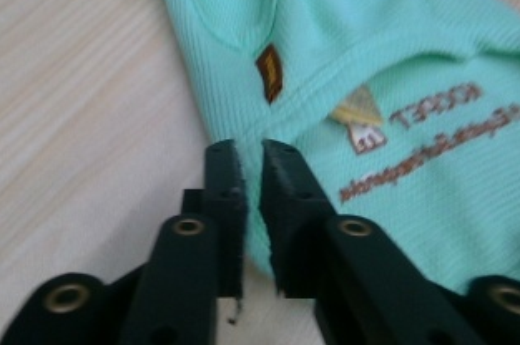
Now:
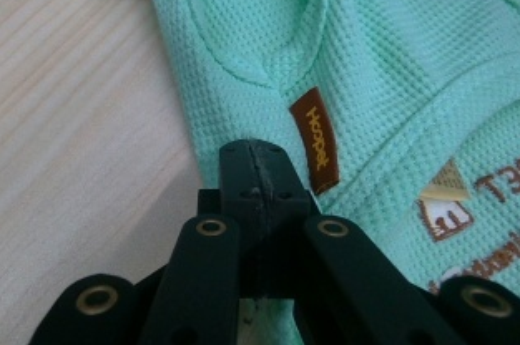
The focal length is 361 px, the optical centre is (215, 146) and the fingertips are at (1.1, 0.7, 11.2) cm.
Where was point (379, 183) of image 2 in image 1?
[311, 95]
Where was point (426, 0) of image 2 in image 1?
out of view
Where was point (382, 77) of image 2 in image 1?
[318, 36]
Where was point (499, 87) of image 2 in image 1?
[403, 42]
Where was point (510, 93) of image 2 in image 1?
[412, 46]
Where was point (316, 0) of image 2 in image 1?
out of view
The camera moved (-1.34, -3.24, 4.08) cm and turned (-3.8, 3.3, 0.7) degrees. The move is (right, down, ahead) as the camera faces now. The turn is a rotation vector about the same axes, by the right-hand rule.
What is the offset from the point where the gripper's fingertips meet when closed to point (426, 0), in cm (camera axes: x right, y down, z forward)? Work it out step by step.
In image 1: out of view, so can't triangulate
Depth ~ 11.2 cm
Right of the camera = (x - centre x) * depth / focal length = (426 - 215) * 11.2 / 361 = 6.5 cm
Down from the camera = (y - centre y) * depth / focal length = (0 - 146) * 11.2 / 361 = -4.5 cm
From the fingertips = (right, down, depth) - fingertips = (6.5, -4.5, 11.2) - (1.1, 0.7, 11.2) = (5.4, -5.2, 0.0) cm
Between the fingers? no
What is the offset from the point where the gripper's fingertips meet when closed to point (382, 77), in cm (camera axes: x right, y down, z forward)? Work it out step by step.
In image 1: (318, 36)
Lens distortion: small
With the camera's turn undone = (318, 36) rotated by (3.8, -3.3, -0.7) degrees = (296, 10)
Shift in x = 296 - 382 = -86 px
Pixels from centre = 296 - 215 = 81 px
Depth = (focal length * move right - pixels from centre * move ahead) / shift = (361 * (-1.34) - 81 * 4.08) / (-86) = (-483.74 - 330.48) / (-86) = -814.22 / (-86) = 9.5 cm
Right of the camera = (x - centre x) * depth / focal length = (382 - 215) * 9.5 / 361 = 4.4 cm
Down from the camera = (y - centre y) * depth / focal length = (77 - 146) * 9.5 / 361 = -1.8 cm
From the fingertips = (right, down, depth) - fingertips = (4.4, -1.8, 9.5) - (1.1, 0.7, 11.2) = (3.3, -2.5, -1.7) cm
Between the fingers? no
